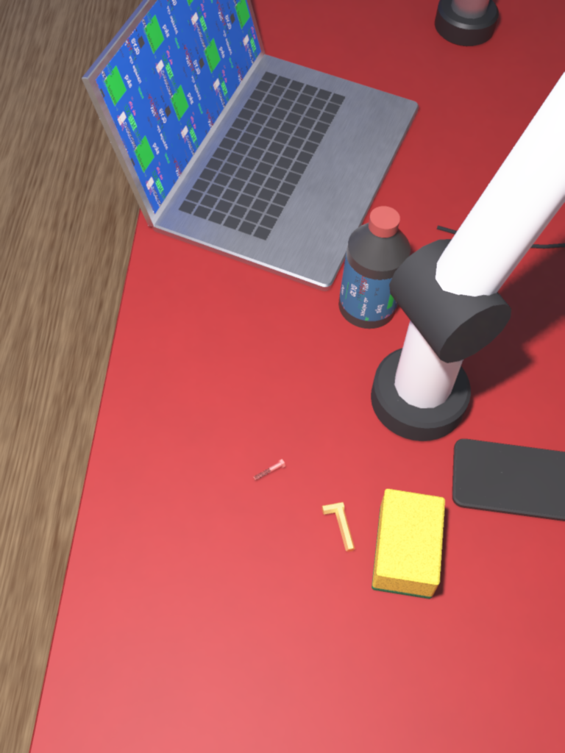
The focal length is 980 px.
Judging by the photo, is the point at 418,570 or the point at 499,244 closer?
the point at 499,244

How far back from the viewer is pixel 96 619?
89.1 centimetres

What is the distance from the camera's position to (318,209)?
1.153 metres

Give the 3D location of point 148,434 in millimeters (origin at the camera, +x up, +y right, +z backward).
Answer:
(-59, -136, -995)

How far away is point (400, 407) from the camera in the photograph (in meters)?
0.986

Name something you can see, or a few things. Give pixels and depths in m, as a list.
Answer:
- bolt (269, 470): 0.974 m
- hex key (341, 523): 0.944 m

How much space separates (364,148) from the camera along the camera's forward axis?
1.211m

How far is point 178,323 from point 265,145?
27.8 centimetres

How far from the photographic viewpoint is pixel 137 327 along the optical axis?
1.066 metres

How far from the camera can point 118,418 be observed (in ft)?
3.294

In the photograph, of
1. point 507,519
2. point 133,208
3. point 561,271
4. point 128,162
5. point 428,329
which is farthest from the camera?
point 133,208

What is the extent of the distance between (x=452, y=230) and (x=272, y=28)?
418 mm

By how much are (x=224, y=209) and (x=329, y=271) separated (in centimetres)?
15.0

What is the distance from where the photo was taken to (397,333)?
1078 mm

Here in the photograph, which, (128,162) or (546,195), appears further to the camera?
(128,162)

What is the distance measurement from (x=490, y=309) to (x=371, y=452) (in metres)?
0.225

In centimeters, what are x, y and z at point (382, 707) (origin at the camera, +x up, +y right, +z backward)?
(-29.1, 8.8, -86.1)

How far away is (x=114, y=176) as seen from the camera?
220.0 cm
